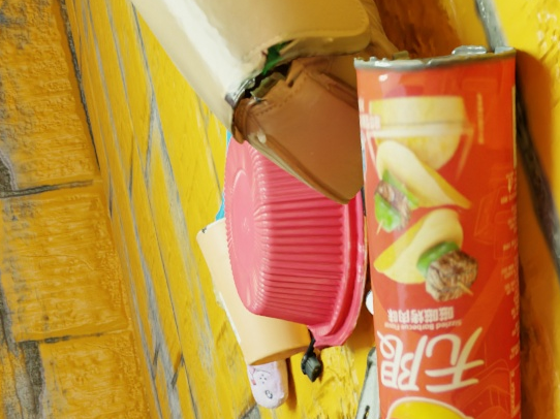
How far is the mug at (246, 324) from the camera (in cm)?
82.2
